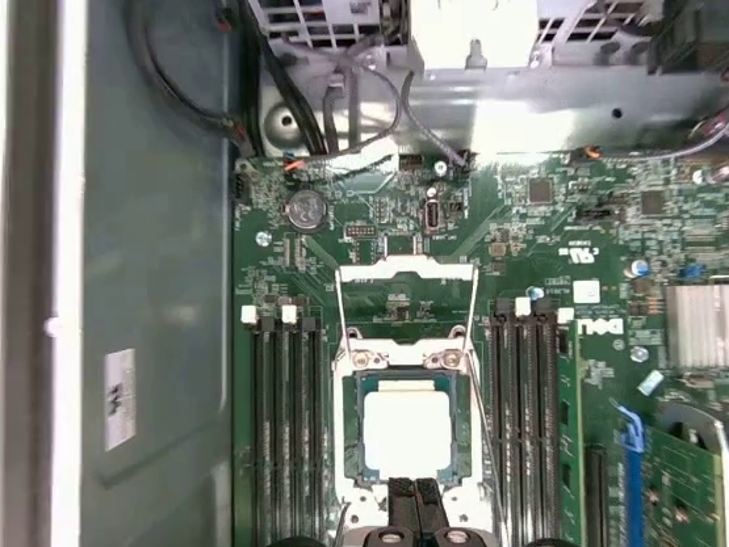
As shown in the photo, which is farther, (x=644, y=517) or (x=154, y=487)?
(x=644, y=517)

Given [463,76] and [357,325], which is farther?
[357,325]

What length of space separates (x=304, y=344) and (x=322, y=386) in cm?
2.4

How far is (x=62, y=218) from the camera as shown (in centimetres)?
12.9

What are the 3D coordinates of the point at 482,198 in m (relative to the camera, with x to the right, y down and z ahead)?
(0.062, -0.039, 0.273)

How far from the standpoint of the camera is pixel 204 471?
0.24 metres

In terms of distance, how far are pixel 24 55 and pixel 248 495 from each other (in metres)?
0.22

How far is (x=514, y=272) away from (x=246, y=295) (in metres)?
0.14

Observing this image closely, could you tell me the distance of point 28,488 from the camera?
0.408 ft

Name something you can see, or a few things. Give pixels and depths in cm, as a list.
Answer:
- cpu cover [405,263]: 27.0 cm
- green board [615,223]: 26.8 cm

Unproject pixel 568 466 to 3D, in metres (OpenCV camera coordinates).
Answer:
(0.098, 0.093, 0.245)

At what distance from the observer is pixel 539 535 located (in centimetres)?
25.7

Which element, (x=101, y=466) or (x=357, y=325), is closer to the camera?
(x=101, y=466)

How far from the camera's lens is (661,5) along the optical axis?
9.60 inches

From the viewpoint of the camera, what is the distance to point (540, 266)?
0.27 metres

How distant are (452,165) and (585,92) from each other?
89mm

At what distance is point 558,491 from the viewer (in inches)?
10.14

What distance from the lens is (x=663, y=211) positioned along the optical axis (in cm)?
26.6
